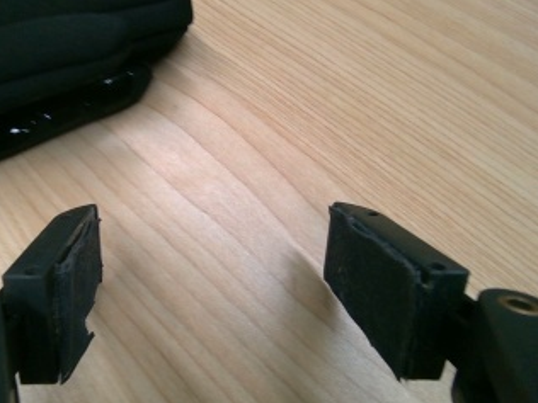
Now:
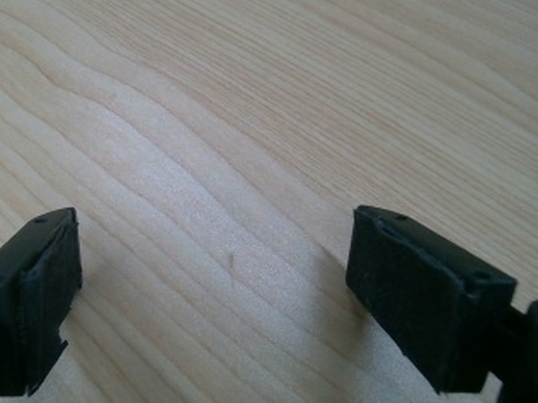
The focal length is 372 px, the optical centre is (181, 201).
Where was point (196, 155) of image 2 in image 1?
[258, 173]
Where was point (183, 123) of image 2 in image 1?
[244, 139]
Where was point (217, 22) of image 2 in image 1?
[276, 36]
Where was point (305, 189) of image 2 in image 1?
hidden
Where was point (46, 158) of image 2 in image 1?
[110, 168]
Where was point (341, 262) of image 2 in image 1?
hidden
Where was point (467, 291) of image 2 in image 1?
on the gripper
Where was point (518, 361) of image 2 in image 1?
on the gripper
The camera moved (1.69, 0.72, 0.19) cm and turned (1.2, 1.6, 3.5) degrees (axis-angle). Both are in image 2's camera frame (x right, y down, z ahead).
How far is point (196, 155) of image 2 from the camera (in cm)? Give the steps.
Same point in image 1: (258, 173)
Lens distortion: small
With the camera's turn undone = (258, 173) rotated by (-1.2, -1.6, -3.5) degrees = (246, 177)
Parallax in x = 246 - 196 = 50 px
Pixels from centre = 246 - 181 = 65 px
Depth = (focal length × move right - pixels from centre × move ahead) / parallax = (372 × 1.69 - 65 × 0.19) / 50 = (628.68 - 12.35) / 50 = 616.33 / 50 = 12.3 cm
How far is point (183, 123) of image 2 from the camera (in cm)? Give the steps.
Same point in image 1: (244, 139)
Lens distortion: small
With the camera's turn undone = (244, 139) rotated by (-1.2, -1.6, -3.5) degrees = (230, 144)
Parallax in x = 230 - 183 = 47 px
Pixels from centre = 230 - 181 = 49 px
Depth = (focal length × move right - pixels from centre × move ahead) / parallax = (372 × 1.69 - 49 × 0.19) / 47 = (628.68 - 9.31) / 47 = 619.37 / 47 = 13.2 cm
